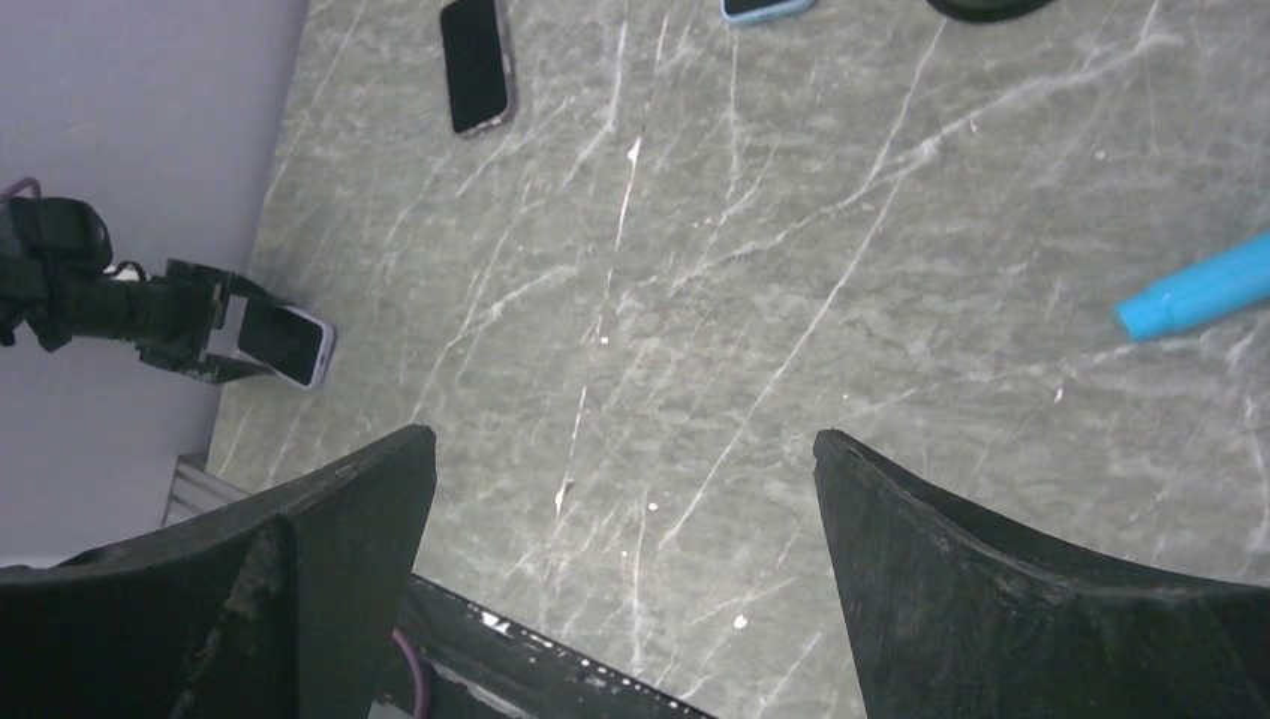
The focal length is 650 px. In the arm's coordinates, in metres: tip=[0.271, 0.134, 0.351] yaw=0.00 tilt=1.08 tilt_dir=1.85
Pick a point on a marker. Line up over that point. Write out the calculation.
Marker: pixel (1219, 285)
Where the gripper would land: (866, 445)
Gap right in the picture: about 0.194 m
Gap up in the picture: about 0.087 m
Picture right, in the arm's axes = (cos(yaw), sin(yaw)) = (cos(0.00), sin(0.00)) = (1.000, 0.000)
Picture up, in the arm's axes = (-sin(yaw), cos(yaw)) = (0.000, 1.000)
Move = gap right * picture right + gap up * picture up = 0.194 * (1.000, 0.000) + 0.087 * (0.000, 1.000) = (0.194, 0.087) m
Goal = tip + move = (0.271, 0.134) + (0.194, 0.087) = (0.465, 0.221) m
Length of the move = sqrt(0.194^2 + 0.087^2) = 0.213 m
Already lined up (within 0.02 m)? 0.213 >= 0.02, so no
